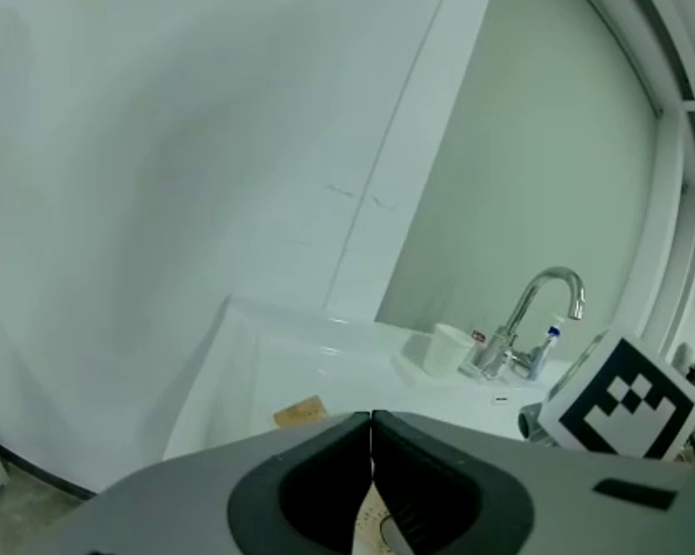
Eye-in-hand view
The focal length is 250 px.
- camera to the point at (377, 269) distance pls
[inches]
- 16.2 inches
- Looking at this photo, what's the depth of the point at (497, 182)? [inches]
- 23.4 inches
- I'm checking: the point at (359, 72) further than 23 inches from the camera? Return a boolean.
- False
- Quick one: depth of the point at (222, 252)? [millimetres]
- 352 millimetres
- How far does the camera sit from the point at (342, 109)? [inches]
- 13.6 inches
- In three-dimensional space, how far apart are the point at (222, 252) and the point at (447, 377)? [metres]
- 0.407 metres
